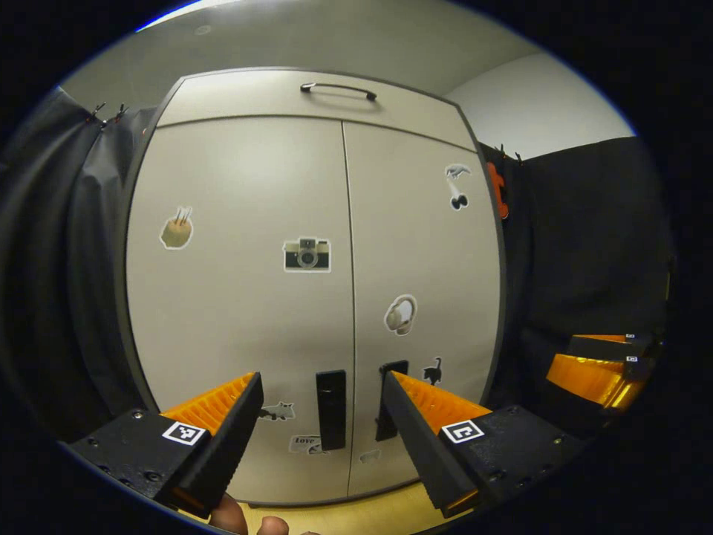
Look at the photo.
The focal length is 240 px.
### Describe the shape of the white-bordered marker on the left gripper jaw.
The marker is roughly square.

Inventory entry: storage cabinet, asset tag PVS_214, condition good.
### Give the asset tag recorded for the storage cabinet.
The asset tag recorded for the storage cabinet is PVS_214.

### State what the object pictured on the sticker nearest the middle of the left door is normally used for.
It is a camera, which is normally used for taking photographs.

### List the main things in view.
In view are a pale cabinet with stickers and dark handles, black curtains, a black and orange gripper, and some fingertips at the bottom edge.

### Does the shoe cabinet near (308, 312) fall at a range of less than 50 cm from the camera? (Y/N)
Y

